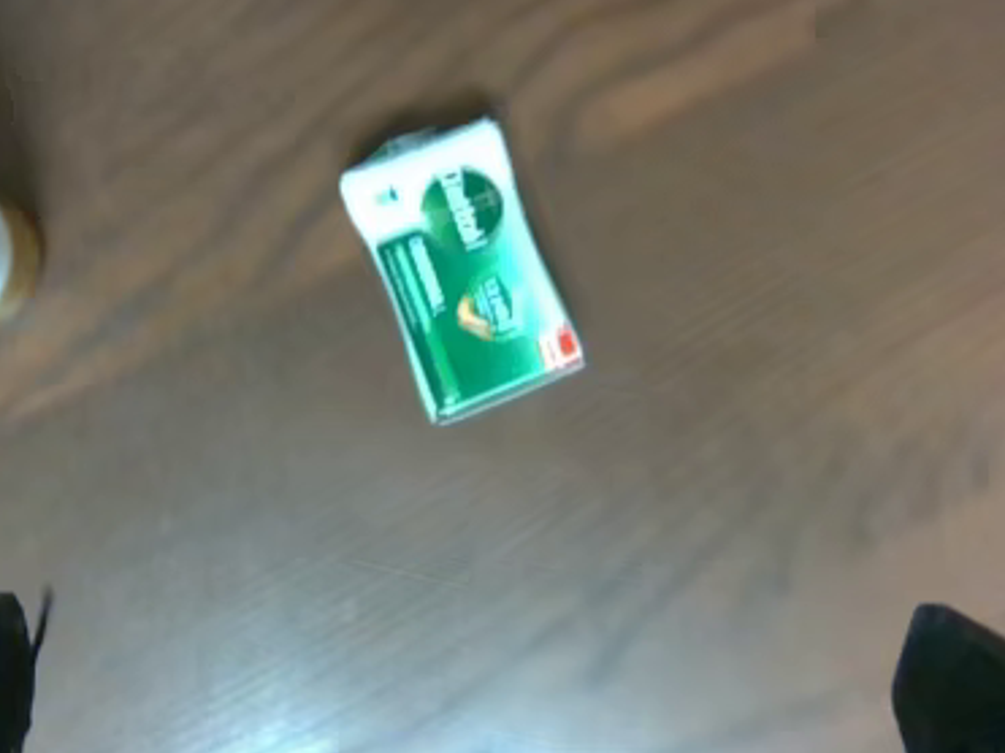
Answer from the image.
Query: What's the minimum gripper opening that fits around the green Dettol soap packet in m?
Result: 0.049 m
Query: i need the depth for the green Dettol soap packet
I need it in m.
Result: 0.283 m
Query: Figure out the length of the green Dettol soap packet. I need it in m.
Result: 0.091 m
